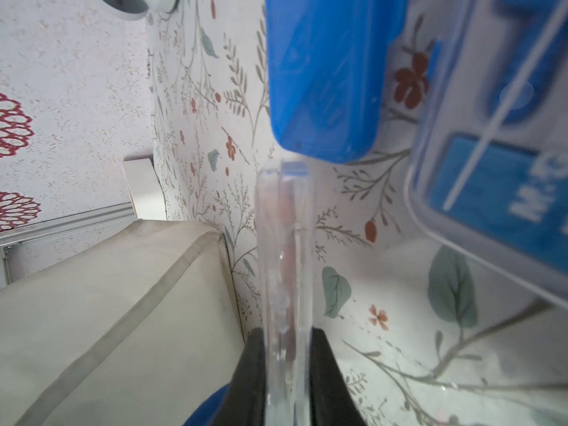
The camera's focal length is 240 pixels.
* **measured depth of pixel <188, 101> (meters):** 0.245
* **pixel <311, 137> depth value (meters):** 0.087
* **3D dist pixel <311, 137> to pixel <84, 156> (meters):** 0.613
* **pixel <84, 156> range from camera (meters):** 0.512
